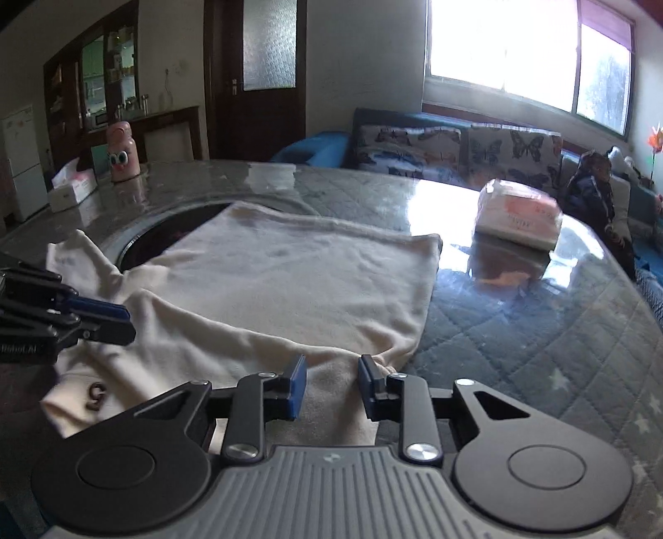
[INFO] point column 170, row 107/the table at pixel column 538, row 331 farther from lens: point column 170, row 107
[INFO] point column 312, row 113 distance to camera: 1.892 metres
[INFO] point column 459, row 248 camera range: 0.344 metres
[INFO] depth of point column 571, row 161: 1.330 metres
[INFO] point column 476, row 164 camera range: 1.540 metres
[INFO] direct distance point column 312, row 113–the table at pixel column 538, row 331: 2.100 metres
